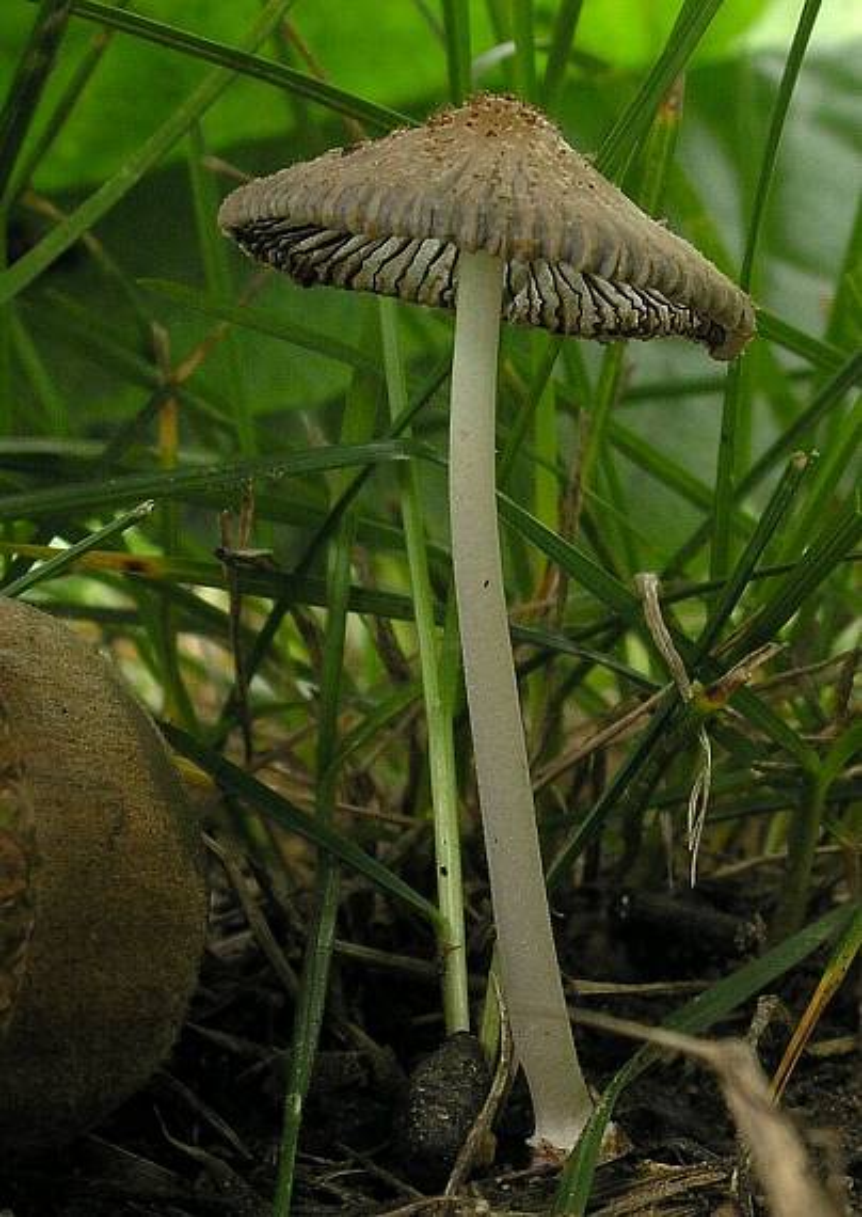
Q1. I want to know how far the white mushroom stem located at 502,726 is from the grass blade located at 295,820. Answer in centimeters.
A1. ~2.3 centimeters

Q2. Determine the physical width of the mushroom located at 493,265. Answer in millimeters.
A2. Around 37 millimeters, I'd say.

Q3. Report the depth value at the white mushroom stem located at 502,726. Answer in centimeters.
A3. I'd estimate 19.4 centimeters.

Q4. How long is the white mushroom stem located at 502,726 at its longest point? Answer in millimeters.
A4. Approximately 67 millimeters.

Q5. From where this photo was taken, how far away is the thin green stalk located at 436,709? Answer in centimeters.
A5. I'd say 21.7 centimeters.

